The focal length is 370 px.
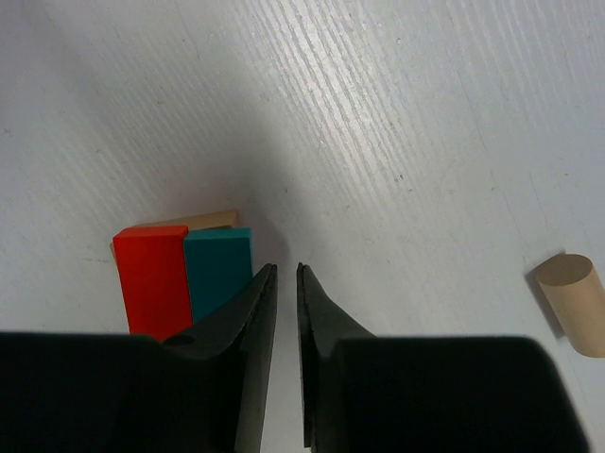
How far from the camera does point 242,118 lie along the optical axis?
0.522 feet

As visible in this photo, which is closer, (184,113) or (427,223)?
(184,113)

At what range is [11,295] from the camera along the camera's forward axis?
0.17 m

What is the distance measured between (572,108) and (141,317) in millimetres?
209

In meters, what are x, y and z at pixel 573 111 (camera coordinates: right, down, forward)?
(0.124, -0.055, 0.168)

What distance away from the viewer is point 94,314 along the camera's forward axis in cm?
18.1

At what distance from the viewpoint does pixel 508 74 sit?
16.1cm

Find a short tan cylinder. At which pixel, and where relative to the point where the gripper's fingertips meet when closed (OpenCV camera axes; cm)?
(570, 302), offset (13.5, 1.7, 2.6)

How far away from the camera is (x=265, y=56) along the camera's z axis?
0.500ft

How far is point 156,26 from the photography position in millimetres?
146

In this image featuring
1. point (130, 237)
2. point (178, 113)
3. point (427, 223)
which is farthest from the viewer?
point (427, 223)

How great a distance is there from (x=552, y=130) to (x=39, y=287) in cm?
25.3

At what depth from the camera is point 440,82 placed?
0.526ft

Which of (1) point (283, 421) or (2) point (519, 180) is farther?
(1) point (283, 421)

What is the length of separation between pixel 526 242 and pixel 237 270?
0.477 feet

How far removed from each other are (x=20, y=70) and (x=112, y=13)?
0.144 ft

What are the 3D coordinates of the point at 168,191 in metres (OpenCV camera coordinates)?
(-0.060, -0.019, 0.166)

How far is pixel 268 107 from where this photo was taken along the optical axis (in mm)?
159
